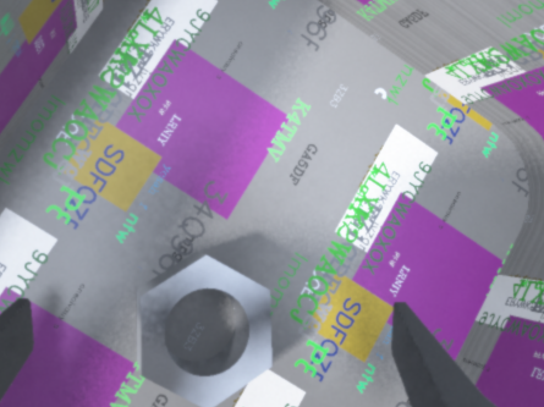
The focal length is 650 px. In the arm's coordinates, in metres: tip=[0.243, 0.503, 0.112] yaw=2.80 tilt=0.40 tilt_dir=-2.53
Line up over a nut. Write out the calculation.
Nut: pixel (218, 368)
Spot straight below the gripper: (188, 302)
Error right in the picture ≈ 0.006 m
Error up in the picture ≈ -0.015 m
Picture right, in the arm's axes = (cos(yaw), sin(yaw)) = (cos(2.80), sin(2.80)) = (-0.942, 0.335)
Picture up, in the arm's axes = (-sin(yaw), cos(yaw)) = (-0.335, -0.942)
Move = error right * picture right + error up * picture up = 0.006 * (-0.942, 0.335) + (-0.015) * (-0.335, -0.942) = (-0.001, 0.016) m
Goal = tip + move = (0.243, 0.503) + (-0.001, 0.016) = (0.242, 0.519) m
Distance to move = sqrt((-0.001)^2 + 0.016^2) = 0.016 m
Lined up already (within 0.02 m)? 0.016 < 0.02, so yes
